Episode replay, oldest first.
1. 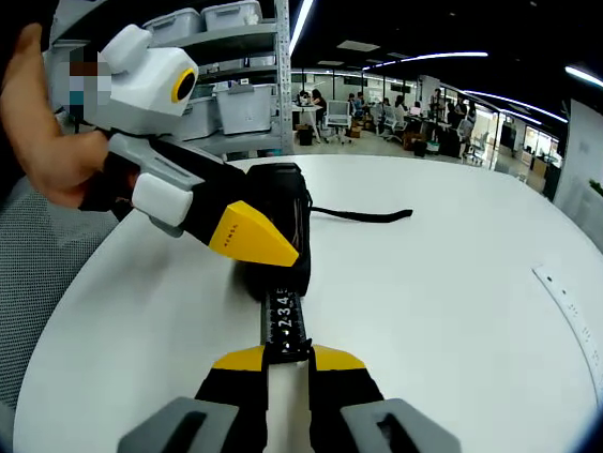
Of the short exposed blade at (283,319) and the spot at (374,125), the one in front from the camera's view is the short exposed blade at (283,319).
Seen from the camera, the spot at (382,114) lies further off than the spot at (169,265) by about 4.30 m.
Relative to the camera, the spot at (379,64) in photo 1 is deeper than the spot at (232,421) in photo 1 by 4.75 m.
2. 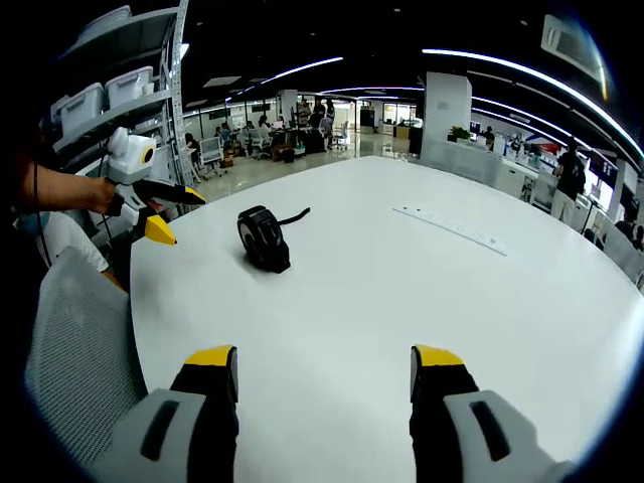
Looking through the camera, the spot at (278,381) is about 0.18 m away.
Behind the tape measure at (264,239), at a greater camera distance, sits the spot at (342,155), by 4.26 m.
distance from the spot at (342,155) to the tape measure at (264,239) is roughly 4.79 m
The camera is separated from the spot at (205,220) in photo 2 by 0.48 m.
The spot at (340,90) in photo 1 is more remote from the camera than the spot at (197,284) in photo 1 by 5.08 m.
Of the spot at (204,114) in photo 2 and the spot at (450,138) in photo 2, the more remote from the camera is the spot at (204,114) in photo 2.
